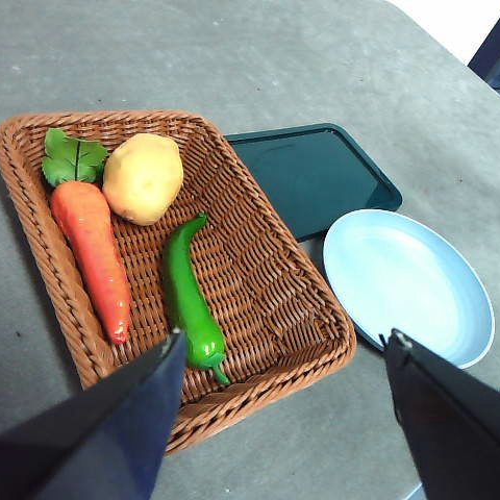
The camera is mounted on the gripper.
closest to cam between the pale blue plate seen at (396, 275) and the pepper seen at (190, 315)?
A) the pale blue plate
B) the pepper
B
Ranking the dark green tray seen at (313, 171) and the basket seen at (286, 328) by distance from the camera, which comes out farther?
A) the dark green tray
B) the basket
A
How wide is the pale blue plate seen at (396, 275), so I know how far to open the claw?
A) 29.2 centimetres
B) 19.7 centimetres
B
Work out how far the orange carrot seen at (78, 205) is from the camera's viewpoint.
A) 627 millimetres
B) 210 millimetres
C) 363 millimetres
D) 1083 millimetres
C
